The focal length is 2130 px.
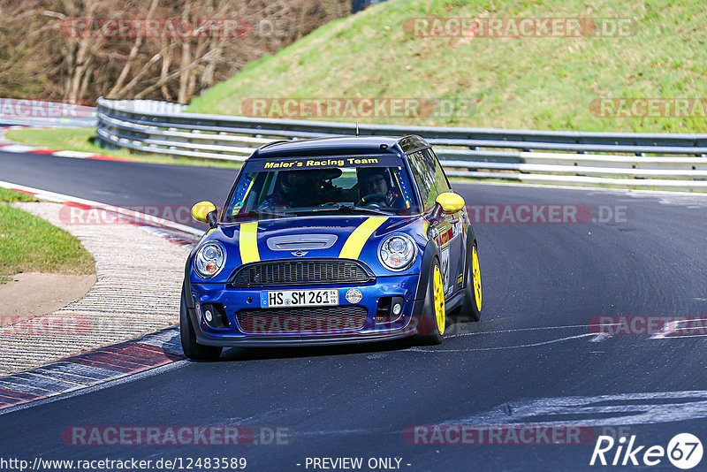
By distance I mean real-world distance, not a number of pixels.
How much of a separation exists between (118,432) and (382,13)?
63147mm

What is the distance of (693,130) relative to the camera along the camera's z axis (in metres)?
48.6

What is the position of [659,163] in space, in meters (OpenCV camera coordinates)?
(5.63, -1.32, 39.22)

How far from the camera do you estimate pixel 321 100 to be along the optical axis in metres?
64.1

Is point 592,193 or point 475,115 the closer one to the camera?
point 592,193

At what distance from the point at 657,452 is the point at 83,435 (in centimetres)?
330

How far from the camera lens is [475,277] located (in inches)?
719

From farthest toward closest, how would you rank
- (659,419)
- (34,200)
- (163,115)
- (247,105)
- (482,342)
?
(247,105)
(163,115)
(34,200)
(482,342)
(659,419)

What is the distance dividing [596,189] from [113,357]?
23727 millimetres

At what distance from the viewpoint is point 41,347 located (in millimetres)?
16547

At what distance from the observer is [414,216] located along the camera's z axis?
1620 cm

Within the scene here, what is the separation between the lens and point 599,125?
5216cm

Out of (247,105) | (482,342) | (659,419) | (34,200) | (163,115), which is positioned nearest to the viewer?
(659,419)

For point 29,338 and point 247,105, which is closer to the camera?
point 29,338

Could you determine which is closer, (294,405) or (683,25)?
(294,405)

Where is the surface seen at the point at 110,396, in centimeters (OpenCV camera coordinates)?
(-154, 101, 1347)

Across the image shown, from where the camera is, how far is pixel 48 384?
47.1 ft

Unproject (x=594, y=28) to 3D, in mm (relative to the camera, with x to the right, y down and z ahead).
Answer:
(7026, -6047, 62250)

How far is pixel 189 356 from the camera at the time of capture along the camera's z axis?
15578 millimetres

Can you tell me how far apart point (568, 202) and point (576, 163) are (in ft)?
23.4

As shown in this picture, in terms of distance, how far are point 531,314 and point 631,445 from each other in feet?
25.5

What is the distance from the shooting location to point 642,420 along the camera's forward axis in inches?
432

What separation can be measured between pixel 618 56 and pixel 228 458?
4891cm
